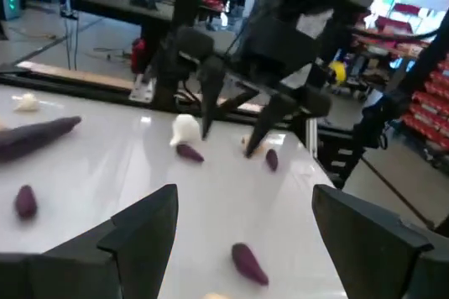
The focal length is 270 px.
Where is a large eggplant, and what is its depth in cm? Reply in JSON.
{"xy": [13, 143], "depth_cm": 38.9}
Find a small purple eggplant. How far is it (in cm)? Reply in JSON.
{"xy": [246, 263], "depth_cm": 32.6}
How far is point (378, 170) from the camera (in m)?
2.590
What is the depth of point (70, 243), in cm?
6.1
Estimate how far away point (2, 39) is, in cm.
317.4
